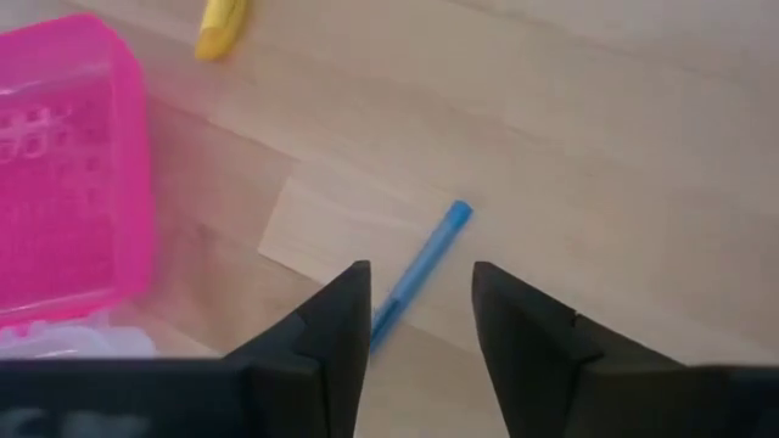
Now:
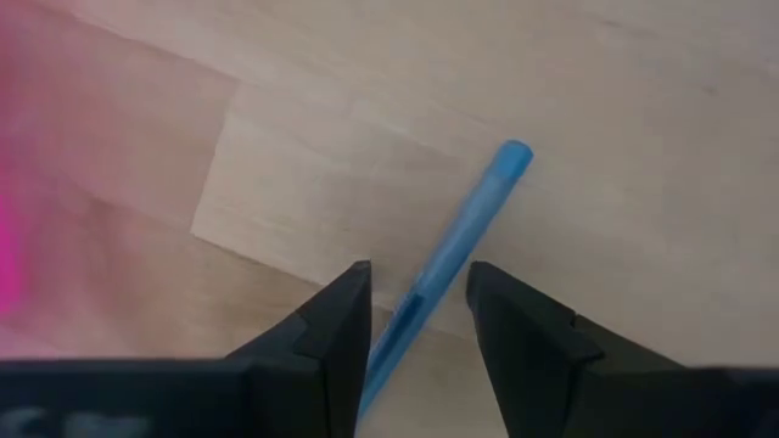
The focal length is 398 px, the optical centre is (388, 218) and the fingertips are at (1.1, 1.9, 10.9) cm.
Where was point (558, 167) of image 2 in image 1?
[490, 219]
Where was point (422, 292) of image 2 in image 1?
[399, 298]
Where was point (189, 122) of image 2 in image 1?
[268, 185]
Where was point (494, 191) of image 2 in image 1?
[448, 231]
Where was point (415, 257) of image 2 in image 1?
[396, 273]
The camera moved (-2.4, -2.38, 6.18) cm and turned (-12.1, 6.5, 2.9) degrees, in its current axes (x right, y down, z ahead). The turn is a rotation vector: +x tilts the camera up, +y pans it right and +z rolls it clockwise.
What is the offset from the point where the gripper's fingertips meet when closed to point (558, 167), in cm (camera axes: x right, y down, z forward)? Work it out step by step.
Match in image 1: (490, 219)
Lens distortion: small
Without the rotation = (490, 219) rotated by (12.1, -6.5, -2.9) degrees = (442, 131)
Parallax in x = 442 - 558 = -116 px
Pixels from centre = 442 - 388 = 54 px
Depth = (focal length * move right - pixels from centre * move ahead) / parallax = (398 * (-2.4) - 54 * 6.18) / (-116) = (-955.2 - 333.72) / (-116) = -1288.92 / (-116) = 11.1 cm
Right of the camera = (x - centre x) * depth / focal length = (558 - 388) * 11.1 / 398 = 4.7 cm
Down from the camera = (y - centre y) * depth / focal length = (167 - 218) * 11.1 / 398 = -1.4 cm
From the fingertips = (right, down, depth) - fingertips = (4.7, -1.4, 11.1) - (1.1, 1.9, 10.9) = (3.6, -3.3, 0.2) cm
Would closing now pinch that exact spot? no
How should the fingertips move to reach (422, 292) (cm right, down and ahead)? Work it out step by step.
Match in image 1: (399, 298)
Lens distortion: small
Without the rotation = (399, 298) rotated by (12.1, -6.5, -2.9) degrees = (356, 213)
Parallax in y = 213 - 292 = -79 px
Pixels from centre = 213 - 218 = -5 px
Depth = (focal length * move down - pixels from centre * move ahead) / parallax = (398 * (-2.38) - (-5) * 6.18) / (-79) = (-947.24 - (-30.9)) / (-79) = -916.34 / (-79) = 11.6 cm
Right of the camera = (x - centre x) * depth / focal length = (422 - 388) * 11.6 / 398 = 1.0 cm
Down from the camera = (y - centre y) * depth / focal length = (292 - 218) * 11.6 / 398 = 2.2 cm
From the fingertips = (right, down, depth) - fingertips = (1.0, 2.2, 11.6) - (1.1, 1.9, 10.9) = (-0.1, 0.3, 0.7) cm
Would closing now pinch that exact spot? maybe
